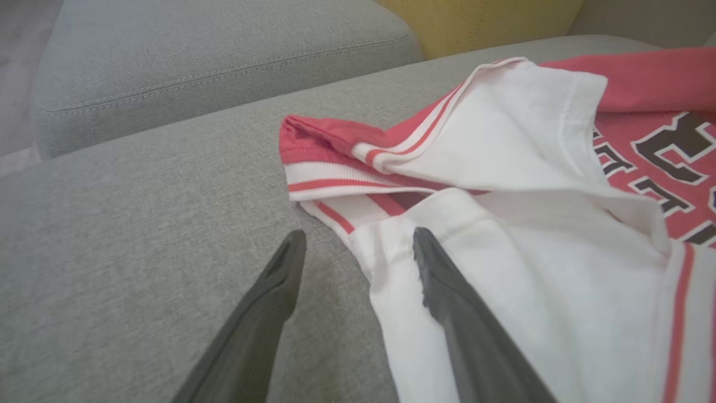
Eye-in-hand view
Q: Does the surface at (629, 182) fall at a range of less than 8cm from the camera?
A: Nope
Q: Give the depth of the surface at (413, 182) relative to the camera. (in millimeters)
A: ~113mm
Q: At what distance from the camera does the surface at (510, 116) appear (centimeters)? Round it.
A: ~14cm
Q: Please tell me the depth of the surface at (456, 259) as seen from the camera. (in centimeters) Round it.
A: ~10cm
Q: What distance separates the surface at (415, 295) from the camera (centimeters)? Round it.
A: ~9cm
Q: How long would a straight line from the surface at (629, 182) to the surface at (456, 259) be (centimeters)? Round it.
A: ~12cm
